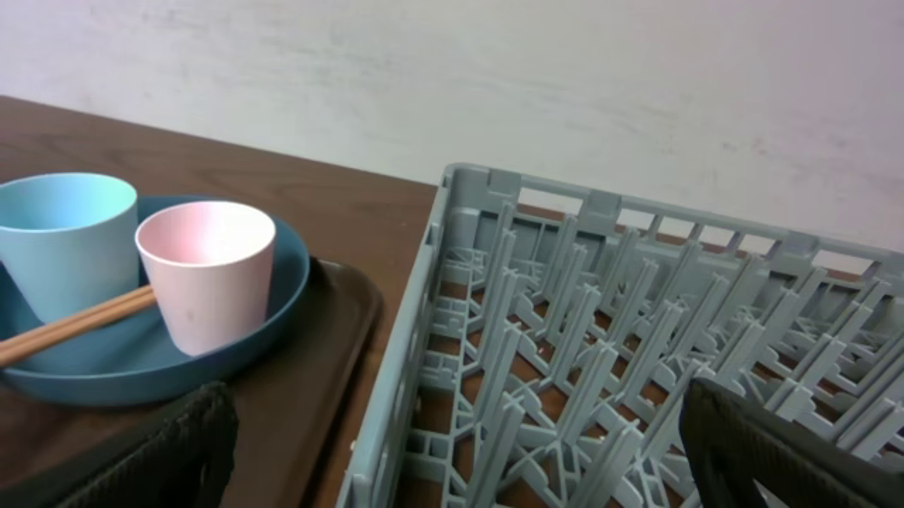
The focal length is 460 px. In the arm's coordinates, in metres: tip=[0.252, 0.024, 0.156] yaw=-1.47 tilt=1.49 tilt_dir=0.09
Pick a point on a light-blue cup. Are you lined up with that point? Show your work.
Light-blue cup: at (67, 210)
Going straight down, the gripper lands: below the image
Error right in the image ≈ -0.241 m
Error up in the image ≈ 0.202 m
Image right, in the arm's axes = (cos(yaw), sin(yaw)) = (cos(-1.47), sin(-1.47)) = (0.101, -0.995)
Image up, in the arm's axes = (-sin(yaw), cos(yaw)) = (0.995, 0.101)
Move = error right · image right + error up · image up = -0.241 · (0.101, -0.995) + 0.202 · (0.995, 0.101) = (0.177, 0.260) m
New position = tip + move = (0.252, 0.024) + (0.177, 0.260) = (0.429, 0.284) m
Distance to move = √(0.177² + 0.260²) = 0.315 m
Lined up (within 0.02 m)? 0.315 ≥ 0.02, so no
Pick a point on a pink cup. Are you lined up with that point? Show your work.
Pink cup: at (205, 239)
Going straight down, the gripper lands: below the image
Error right in the image ≈ -0.152 m
Error up in the image ≈ 0.201 m
Image right, in the arm's axes = (cos(yaw), sin(yaw)) = (cos(-1.47), sin(-1.47)) = (0.101, -0.995)
Image up, in the arm's axes = (-sin(yaw), cos(yaw)) = (0.995, 0.101)
Move = error right · image right + error up · image up = -0.152 · (0.101, -0.995) + 0.201 · (0.995, 0.101) = (0.185, 0.172) m
New position = tip + move = (0.252, 0.024) + (0.185, 0.172) = (0.437, 0.196) m
Distance to move = √(0.185² + 0.172²) = 0.253 m
Lined up (within 0.02 m)? 0.253 ≥ 0.02, so no
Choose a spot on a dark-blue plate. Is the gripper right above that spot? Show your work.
Dark-blue plate: at (127, 350)
Going straight down, the gripper lands: below the image
Error right in the image ≈ -0.185 m
Error up in the image ≈ 0.153 m
Image right, in the arm's axes = (cos(yaw), sin(yaw)) = (cos(-1.47), sin(-1.47)) = (0.101, -0.995)
Image up, in the arm's axes = (-sin(yaw), cos(yaw)) = (0.995, 0.101)
Move = error right · image right + error up · image up = -0.185 · (0.101, -0.995) + 0.153 · (0.995, 0.101) = (0.134, 0.200) m
New position = tip + move = (0.252, 0.024) + (0.134, 0.200) = (0.386, 0.224) m
Distance to move = √(0.134² + 0.200²) = 0.241 m
Lined up (within 0.02 m)? 0.241 ≥ 0.02, so no
